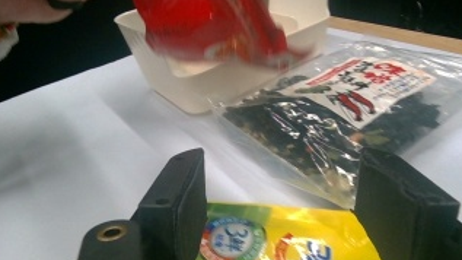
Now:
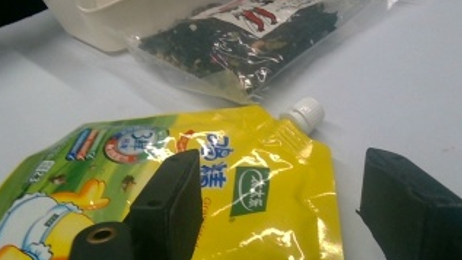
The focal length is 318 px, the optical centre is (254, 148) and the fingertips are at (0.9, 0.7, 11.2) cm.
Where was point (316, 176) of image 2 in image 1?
out of view
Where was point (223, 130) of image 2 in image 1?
[324, 239]
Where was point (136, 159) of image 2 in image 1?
out of view
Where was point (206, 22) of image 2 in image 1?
[298, 102]
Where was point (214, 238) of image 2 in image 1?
out of view
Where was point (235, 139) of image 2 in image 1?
[339, 253]
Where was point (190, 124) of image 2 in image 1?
[285, 224]
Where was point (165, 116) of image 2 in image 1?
[256, 206]
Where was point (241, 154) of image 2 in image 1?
out of view
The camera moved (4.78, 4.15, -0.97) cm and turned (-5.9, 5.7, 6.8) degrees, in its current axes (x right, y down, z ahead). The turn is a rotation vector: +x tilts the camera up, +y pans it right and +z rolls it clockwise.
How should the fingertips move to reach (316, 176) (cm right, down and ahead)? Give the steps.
Same point in image 1: out of view, so can't triangulate
Estimated depth ~ 16.7 cm
Right of the camera = (x - centre x) * depth / focal length = (316 - 254) * 16.7 / 318 = 3.3 cm
Down from the camera = (y - centre y) * depth / focal length = (176 - 148) * 16.7 / 318 = 1.5 cm
Offset = (right, down, depth) - fingertips = (3.3, 1.5, 16.7) - (0.9, 0.7, 11.2) = (2.4, 0.8, 5.5) cm
Between the fingers? no
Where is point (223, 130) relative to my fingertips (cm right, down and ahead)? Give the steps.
Same point in image 1: (324, 239)
Lens distortion: small
With the camera's turn undone = (324, 239) rotated by (5.9, -5.7, -6.8) degrees = (298, 197)
Parallax in x = 298 - 223 = 75 px
Pixels from centre = 298 - 254 = 44 px
Depth = (focal length * move right - pixels from centre * move ahead) / parallax = (318 * 4.78 - 44 * (-0.97)) / 75 = (1520.04 - (-42.68)) / 75 = 1562.72 / 75 = 20.8 cm
Right of the camera = (x - centre x) * depth / focal length = (223 - 254) * 20.8 / 318 = -2.0 cm
Down from the camera = (y - centre y) * depth / focal length = (130 - 148) * 20.8 / 318 = -1.2 cm
Offset = (right, down, depth) - fingertips = (-2.0, -1.2, 20.8) - (0.9, 0.7, 11.2) = (-2.9, -1.9, 9.6) cm
Between the fingers? no
